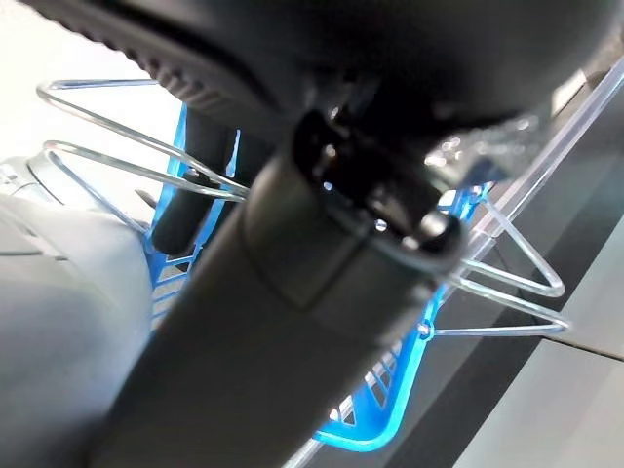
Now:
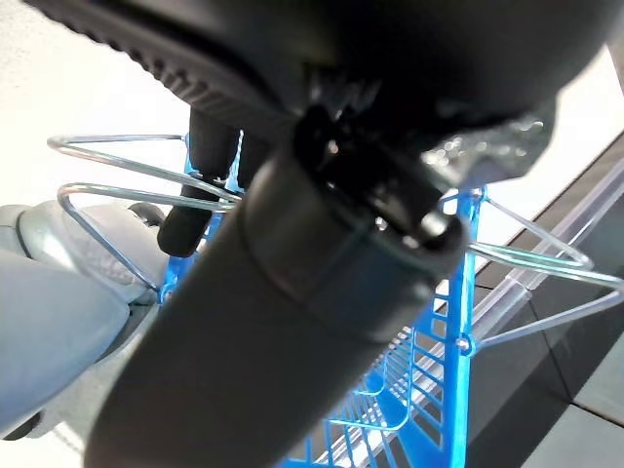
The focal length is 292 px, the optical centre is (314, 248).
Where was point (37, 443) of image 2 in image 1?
hidden
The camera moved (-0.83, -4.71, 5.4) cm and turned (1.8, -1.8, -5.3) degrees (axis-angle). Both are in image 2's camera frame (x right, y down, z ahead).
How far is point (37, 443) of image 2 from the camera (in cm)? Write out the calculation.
Match in image 1: hidden, so can't triangulate
Depth ~ 42.7 cm
